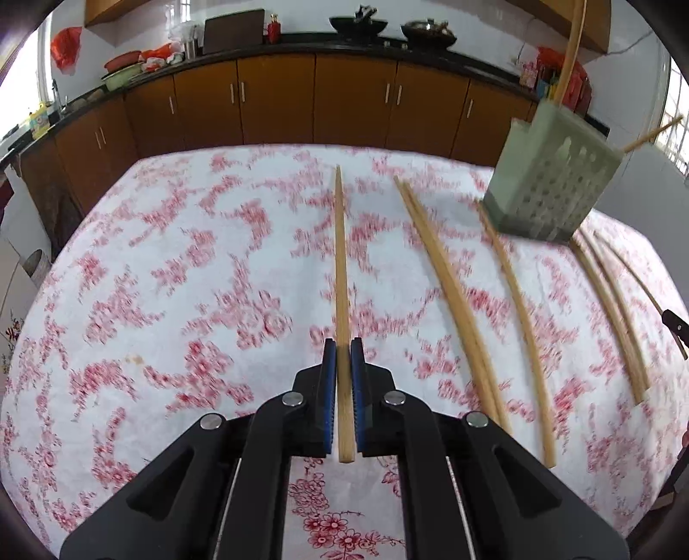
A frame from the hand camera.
- less depth (the point at <262, 249> vs the point at <372, 209>): the point at <262, 249>
- more remote of the point at <141, 155> and the point at <347, 251>: the point at <141, 155>
- camera-to-point at <499, 219> distance: 23.0 centimetres
- the point at <217, 105> distance from viewpoint: 104.2 centimetres
- distance from camera to the point at <551, 170>: 17.0 centimetres
- est. distance the point at <347, 251> to the point at <551, 170>: 20.4 centimetres
- d(the point at <499, 219>, the point at <141, 155>): 187.4 centimetres
- measured distance the point at <217, 105> to the point at <372, 209>: 135.0 centimetres
